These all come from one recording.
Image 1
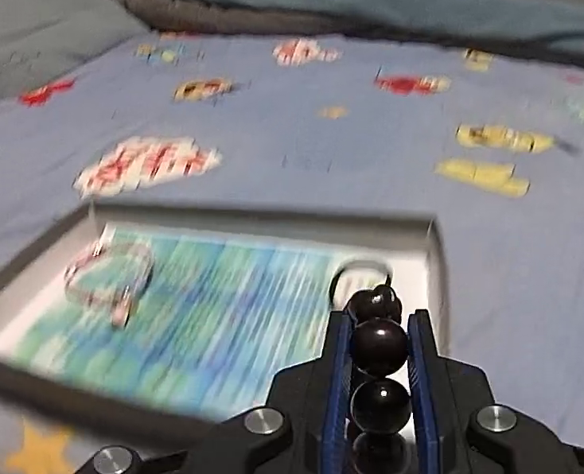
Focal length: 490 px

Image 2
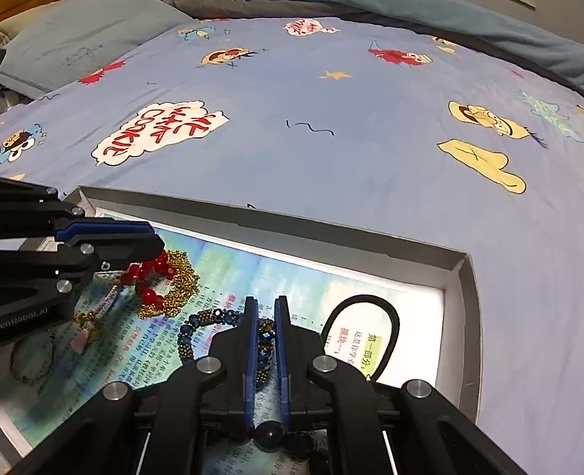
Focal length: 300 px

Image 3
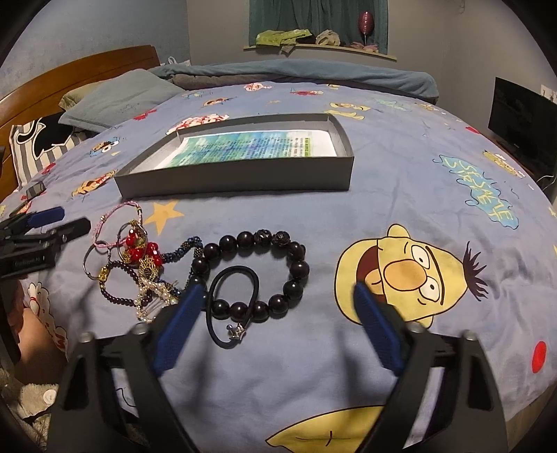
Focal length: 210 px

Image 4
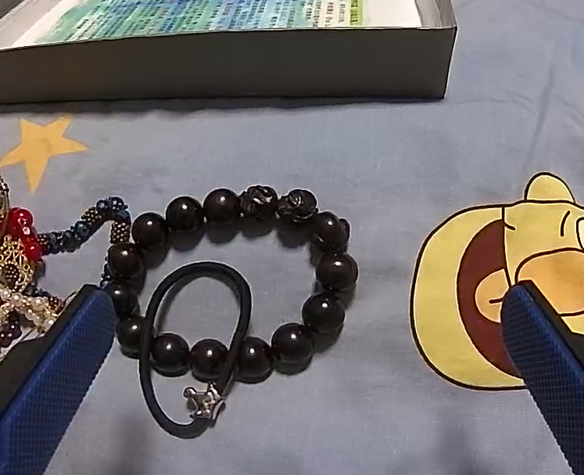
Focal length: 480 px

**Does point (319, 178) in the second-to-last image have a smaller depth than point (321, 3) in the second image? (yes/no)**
yes

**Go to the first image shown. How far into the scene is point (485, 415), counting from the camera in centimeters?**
7.3

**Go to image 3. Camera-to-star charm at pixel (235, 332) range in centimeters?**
13.2

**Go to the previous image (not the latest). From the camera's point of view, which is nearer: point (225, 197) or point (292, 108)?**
point (225, 197)

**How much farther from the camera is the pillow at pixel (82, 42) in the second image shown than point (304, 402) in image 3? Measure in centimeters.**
44.4

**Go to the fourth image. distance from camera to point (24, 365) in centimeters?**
7.7

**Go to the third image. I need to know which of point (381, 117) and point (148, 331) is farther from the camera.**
point (381, 117)

